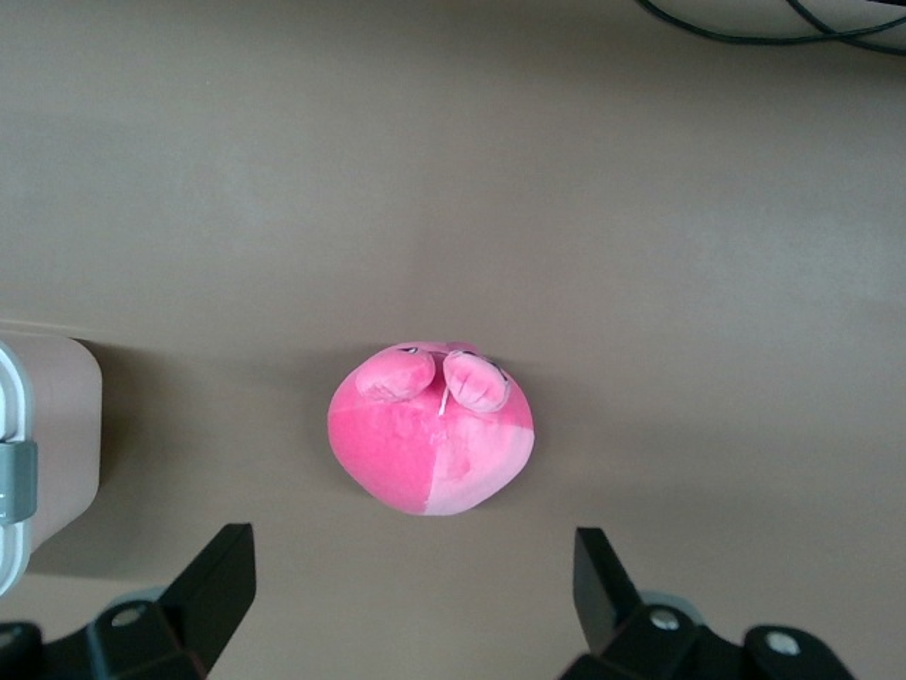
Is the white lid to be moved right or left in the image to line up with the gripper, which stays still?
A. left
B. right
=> B
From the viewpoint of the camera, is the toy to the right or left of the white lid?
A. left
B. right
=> B
